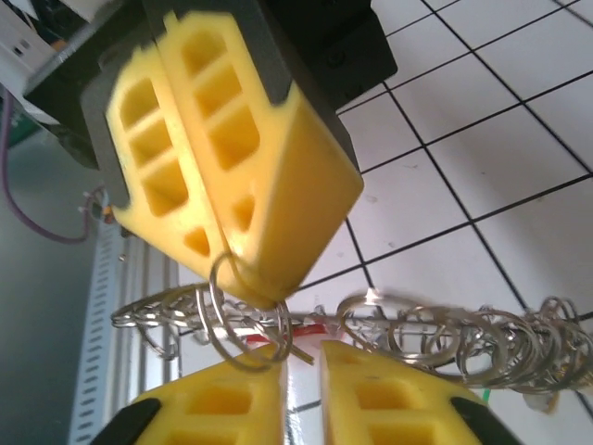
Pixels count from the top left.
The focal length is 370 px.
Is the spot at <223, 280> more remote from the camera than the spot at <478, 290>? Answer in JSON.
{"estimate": false}
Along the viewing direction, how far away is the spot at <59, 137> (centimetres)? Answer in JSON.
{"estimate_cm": 40.2}
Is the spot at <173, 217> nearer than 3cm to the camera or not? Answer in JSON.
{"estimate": false}
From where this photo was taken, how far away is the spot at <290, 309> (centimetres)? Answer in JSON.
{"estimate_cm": 33.7}
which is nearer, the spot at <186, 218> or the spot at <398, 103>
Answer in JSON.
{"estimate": "spot at <186, 218>"}
